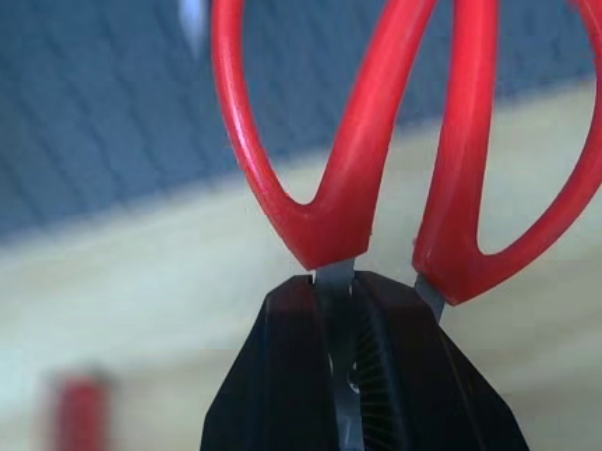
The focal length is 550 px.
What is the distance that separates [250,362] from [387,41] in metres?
0.053

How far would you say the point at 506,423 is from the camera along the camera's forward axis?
6.5 cm

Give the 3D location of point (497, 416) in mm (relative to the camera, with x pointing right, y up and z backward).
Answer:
(23, -23, -65)

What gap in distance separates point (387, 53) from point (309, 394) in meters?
0.053

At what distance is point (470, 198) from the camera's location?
0.088 meters

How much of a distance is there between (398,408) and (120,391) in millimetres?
224

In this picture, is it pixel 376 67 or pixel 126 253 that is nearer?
pixel 376 67

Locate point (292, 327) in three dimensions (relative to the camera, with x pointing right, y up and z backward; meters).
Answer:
(-0.001, -0.014, -0.075)

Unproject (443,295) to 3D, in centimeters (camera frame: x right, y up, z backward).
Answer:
(2.4, -1.2, -9.4)

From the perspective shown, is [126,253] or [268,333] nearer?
[268,333]

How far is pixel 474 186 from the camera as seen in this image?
0.088m

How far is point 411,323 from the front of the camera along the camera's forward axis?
75 millimetres

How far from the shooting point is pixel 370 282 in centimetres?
8.4

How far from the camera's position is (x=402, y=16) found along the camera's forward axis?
86 millimetres

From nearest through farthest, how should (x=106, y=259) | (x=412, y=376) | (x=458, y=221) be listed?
(x=412, y=376)
(x=458, y=221)
(x=106, y=259)

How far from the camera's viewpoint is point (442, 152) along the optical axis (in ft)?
0.291

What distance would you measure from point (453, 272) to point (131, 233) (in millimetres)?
263

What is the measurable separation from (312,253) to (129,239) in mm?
252

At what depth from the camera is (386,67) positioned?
8.7 centimetres

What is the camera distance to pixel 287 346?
2.81 inches

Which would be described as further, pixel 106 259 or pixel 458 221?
pixel 106 259

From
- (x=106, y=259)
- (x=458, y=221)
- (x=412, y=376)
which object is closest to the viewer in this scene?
(x=412, y=376)
